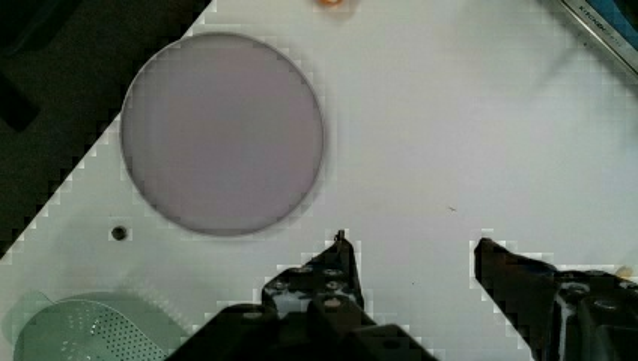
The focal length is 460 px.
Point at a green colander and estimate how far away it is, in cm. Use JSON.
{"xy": [91, 331], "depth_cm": 46.5}
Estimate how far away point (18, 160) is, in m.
1.21
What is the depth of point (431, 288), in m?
0.51
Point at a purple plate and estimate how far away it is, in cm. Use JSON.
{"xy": [221, 131], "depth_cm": 48.7}
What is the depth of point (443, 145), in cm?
51.0
